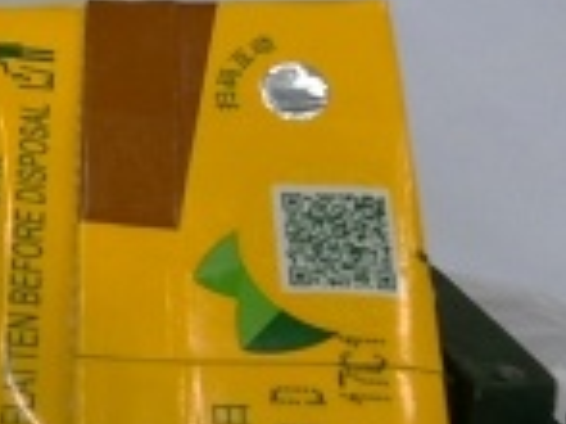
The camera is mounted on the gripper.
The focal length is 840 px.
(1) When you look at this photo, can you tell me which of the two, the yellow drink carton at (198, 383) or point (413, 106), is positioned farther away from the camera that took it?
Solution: point (413, 106)
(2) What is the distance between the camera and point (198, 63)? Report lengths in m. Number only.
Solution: 0.092
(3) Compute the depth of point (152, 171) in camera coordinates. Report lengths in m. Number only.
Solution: 0.085
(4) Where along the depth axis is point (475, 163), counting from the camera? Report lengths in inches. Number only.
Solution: 12.8
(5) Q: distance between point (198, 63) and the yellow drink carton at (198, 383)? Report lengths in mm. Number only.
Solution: 36
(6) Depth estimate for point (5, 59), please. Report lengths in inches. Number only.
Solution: 3.5
